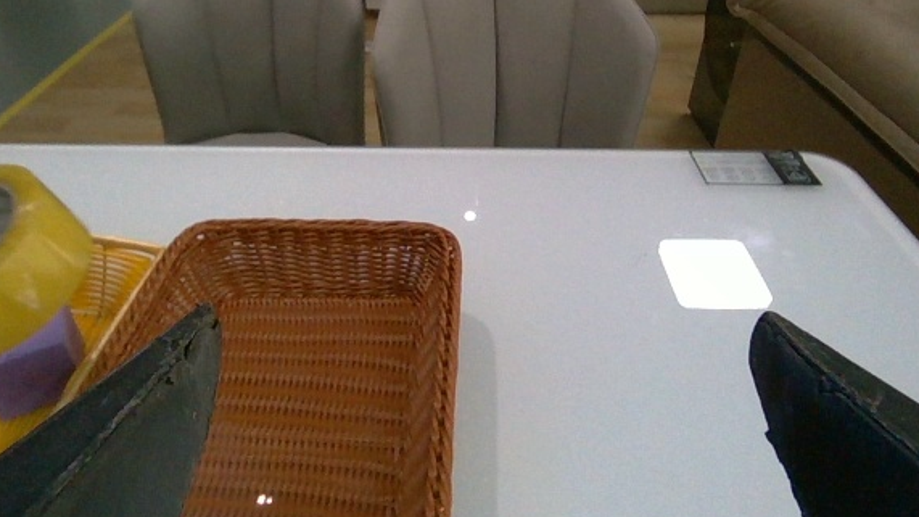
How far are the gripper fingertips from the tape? 278 mm.
